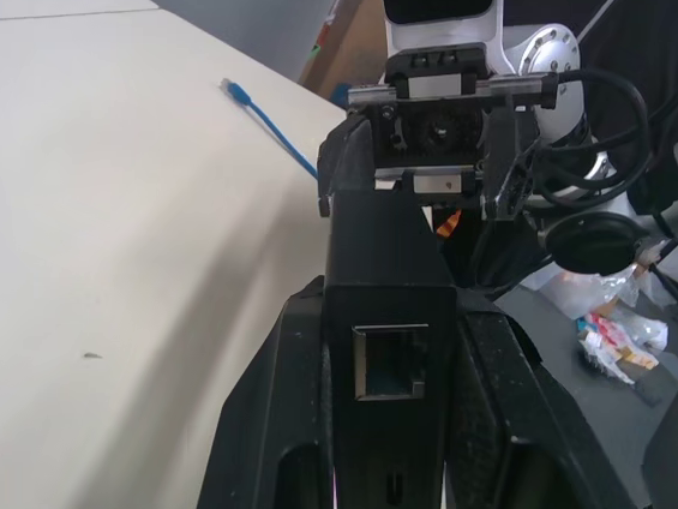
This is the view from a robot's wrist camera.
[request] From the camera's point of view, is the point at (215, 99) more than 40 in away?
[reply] No.
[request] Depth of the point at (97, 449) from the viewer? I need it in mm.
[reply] 151
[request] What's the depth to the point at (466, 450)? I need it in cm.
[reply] 6.9
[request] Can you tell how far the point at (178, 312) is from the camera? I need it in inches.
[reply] 8.4
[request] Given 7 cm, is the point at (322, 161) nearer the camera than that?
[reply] No.
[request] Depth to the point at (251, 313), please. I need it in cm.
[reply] 23.6
